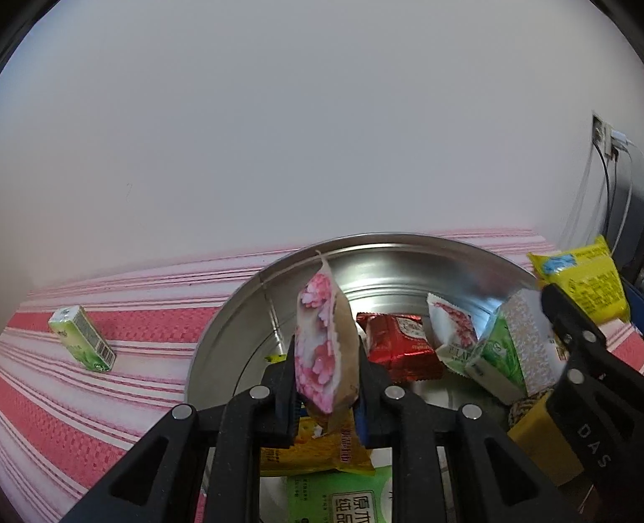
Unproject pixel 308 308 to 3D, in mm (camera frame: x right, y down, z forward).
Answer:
(-5, 18, 96)

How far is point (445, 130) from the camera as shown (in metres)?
0.29

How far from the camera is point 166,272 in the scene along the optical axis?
0.33 metres

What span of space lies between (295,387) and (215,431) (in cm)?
3.2

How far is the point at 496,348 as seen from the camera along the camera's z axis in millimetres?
137

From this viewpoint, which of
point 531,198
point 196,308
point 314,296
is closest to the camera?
point 314,296

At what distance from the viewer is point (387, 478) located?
0.359ft

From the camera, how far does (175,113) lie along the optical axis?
0.24 meters

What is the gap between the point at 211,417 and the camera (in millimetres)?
66

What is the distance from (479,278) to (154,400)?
0.31 meters

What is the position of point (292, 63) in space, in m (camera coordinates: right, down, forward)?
(-0.034, -0.228, 0.232)

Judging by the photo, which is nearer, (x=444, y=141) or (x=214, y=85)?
(x=214, y=85)

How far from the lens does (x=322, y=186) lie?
1.071ft

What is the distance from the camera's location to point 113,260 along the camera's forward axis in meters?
0.34

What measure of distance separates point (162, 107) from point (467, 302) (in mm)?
403

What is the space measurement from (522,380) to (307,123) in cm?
32.4

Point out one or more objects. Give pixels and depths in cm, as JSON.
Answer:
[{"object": "pink-flowered packet", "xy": [321, 349], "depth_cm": 8.4}, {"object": "steel basin", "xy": [238, 323], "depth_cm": 17.0}]

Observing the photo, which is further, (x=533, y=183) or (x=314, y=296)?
(x=533, y=183)
